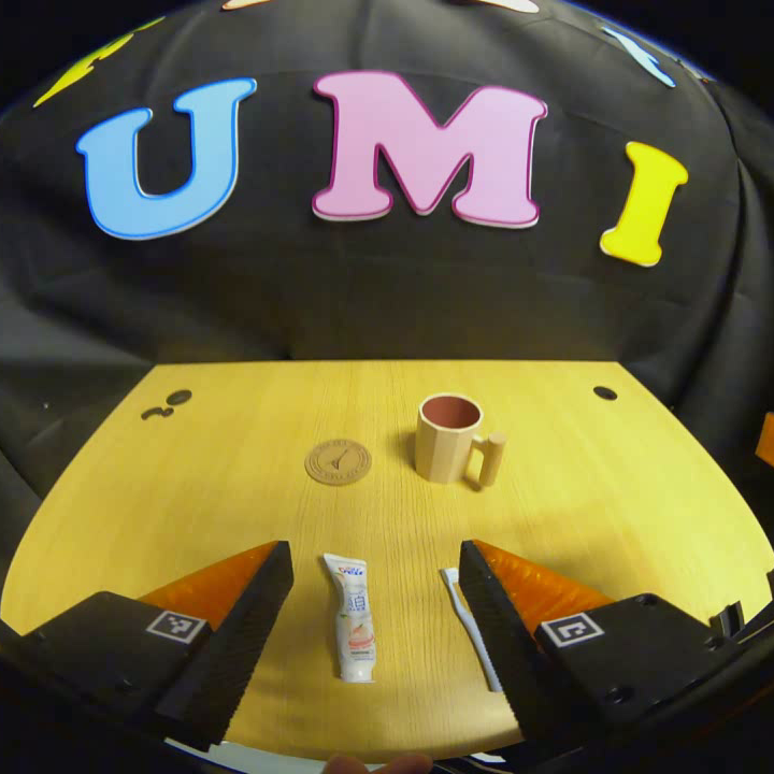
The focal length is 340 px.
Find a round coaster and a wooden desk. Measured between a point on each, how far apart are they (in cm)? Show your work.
Round coaster: pixel (338, 461), depth ≈ 44.8 cm
Wooden desk: pixel (641, 505), depth ≈ 34.9 cm
Gap in the image plane ≈ 41.9 cm
Depth gap = 44.8 − 34.9 = 9.9 cm
Straight-line distance = √(gap in the image plane² + depth gap²) = √(41.9² + 9.9²) = 43.1 cm
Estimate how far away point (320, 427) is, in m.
0.519
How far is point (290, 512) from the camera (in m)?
0.374
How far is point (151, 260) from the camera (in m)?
0.465
